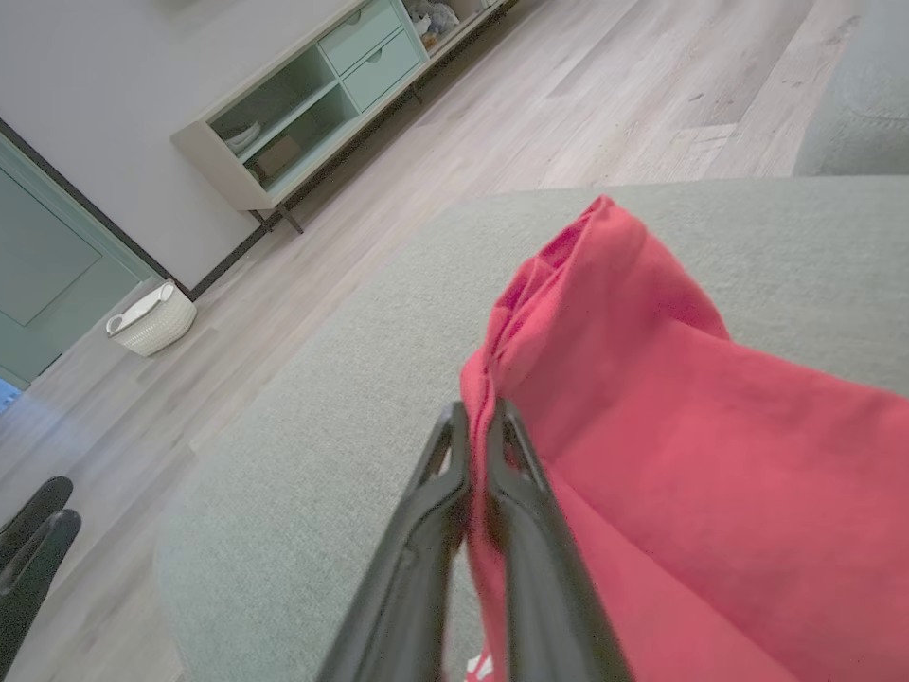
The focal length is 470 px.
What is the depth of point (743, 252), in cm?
26.7
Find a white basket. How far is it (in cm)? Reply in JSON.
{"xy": [151, 321], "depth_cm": 176.8}
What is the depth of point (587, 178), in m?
1.14
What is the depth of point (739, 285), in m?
0.25
